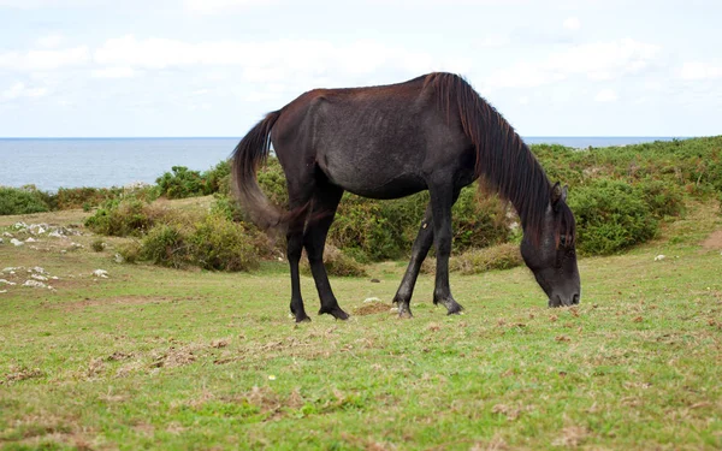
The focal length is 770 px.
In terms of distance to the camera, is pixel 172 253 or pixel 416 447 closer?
pixel 416 447

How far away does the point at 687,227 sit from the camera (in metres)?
19.2

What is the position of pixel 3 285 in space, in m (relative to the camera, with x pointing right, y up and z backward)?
(-6.46, -1.09, -13.91)

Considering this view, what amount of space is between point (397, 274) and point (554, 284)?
10785mm

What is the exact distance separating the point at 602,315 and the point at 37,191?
24.2 m

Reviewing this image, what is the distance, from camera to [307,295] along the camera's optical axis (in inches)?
579

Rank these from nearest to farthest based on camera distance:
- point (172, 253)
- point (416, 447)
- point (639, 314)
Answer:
point (416, 447), point (639, 314), point (172, 253)

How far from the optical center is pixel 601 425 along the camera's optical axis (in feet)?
13.7

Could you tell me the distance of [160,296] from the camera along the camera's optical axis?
14.1m

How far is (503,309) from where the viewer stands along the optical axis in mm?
10547

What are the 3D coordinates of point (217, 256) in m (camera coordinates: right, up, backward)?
(-3.44, -0.75, -18.44)

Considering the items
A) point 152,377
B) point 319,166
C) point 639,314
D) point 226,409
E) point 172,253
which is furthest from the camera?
point 172,253

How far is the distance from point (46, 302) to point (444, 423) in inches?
411

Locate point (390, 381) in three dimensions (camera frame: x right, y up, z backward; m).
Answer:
(0.20, -1.08, -5.32)

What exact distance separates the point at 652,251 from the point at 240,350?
13367mm

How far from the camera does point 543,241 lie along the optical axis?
864 centimetres

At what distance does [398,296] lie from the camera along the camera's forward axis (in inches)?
361

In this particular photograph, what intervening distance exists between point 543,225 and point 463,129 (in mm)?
1407

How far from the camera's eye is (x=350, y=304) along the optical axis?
42.8 ft

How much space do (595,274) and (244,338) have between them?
9.78 m

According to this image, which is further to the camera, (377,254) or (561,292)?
(377,254)

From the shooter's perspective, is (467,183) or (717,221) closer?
(467,183)

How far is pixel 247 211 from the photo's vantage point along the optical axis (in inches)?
390
